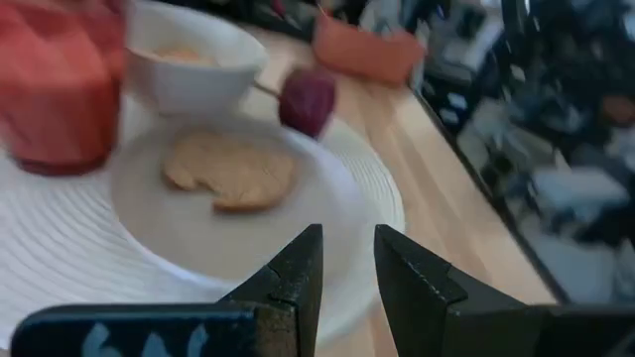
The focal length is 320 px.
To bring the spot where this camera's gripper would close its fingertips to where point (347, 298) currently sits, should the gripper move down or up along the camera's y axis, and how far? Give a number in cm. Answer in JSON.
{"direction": "down", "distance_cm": 5.8}

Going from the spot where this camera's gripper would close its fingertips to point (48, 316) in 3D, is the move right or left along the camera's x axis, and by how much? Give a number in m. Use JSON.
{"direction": "left", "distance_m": 0.040}

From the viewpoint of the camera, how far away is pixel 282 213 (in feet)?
0.82

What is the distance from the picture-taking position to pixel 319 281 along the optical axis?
8.8cm

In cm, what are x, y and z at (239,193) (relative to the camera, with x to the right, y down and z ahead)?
(-6.2, 0.9, 24.6)

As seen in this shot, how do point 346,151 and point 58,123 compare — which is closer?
point 58,123

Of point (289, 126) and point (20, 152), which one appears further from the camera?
point (289, 126)

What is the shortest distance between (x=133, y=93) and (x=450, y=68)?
714 millimetres

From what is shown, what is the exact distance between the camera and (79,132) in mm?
205

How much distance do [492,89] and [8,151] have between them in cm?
87.4

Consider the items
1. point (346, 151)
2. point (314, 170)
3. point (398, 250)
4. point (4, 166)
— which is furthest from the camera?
point (346, 151)

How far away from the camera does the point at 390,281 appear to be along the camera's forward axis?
0.09 m

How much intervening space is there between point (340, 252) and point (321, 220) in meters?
0.03

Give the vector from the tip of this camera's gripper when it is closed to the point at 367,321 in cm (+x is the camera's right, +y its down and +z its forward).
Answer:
(2.0, 7.0, 9.4)

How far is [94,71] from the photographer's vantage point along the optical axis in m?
0.19

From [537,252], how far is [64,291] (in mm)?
390

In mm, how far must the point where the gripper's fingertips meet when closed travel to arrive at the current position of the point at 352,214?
166

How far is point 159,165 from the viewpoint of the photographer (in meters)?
0.24

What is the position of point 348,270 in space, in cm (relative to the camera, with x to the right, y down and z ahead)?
(2.0, 6.3, 23.0)

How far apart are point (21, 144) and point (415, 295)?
0.25 metres

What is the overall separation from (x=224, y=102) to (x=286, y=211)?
0.439ft

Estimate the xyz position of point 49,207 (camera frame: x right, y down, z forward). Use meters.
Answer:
(-0.168, 0.016, 0.196)

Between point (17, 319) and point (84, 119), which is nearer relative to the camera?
point (17, 319)

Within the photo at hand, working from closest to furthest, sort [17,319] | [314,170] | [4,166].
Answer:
1. [17,319]
2. [4,166]
3. [314,170]

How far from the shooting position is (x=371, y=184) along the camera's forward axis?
1.053 ft

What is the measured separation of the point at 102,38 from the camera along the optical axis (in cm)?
19.5

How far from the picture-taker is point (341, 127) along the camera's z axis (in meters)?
0.40
